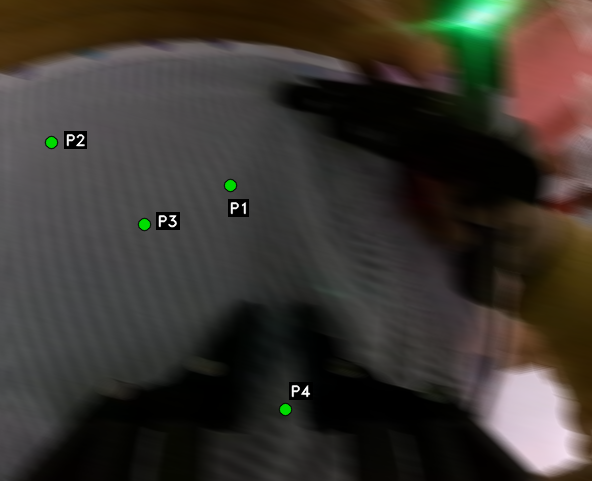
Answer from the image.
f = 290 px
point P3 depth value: 111 millimeters
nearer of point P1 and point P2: point P2
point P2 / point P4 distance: 162 millimeters
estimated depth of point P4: 117 millimeters
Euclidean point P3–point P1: 49 millimeters
